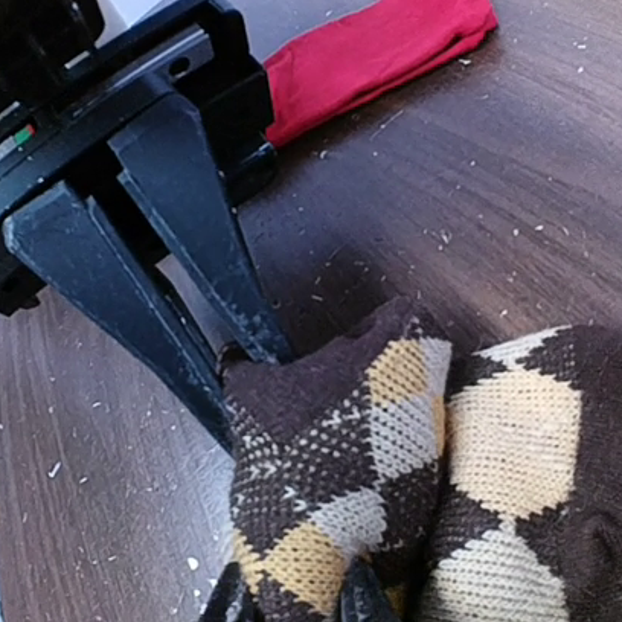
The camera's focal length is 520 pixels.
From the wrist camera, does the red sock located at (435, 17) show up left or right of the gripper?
Right
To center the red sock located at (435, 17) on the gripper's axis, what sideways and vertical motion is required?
Right: 0.060 metres; up: 0.125 metres
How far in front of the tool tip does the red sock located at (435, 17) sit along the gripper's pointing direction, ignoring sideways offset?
0.165 metres
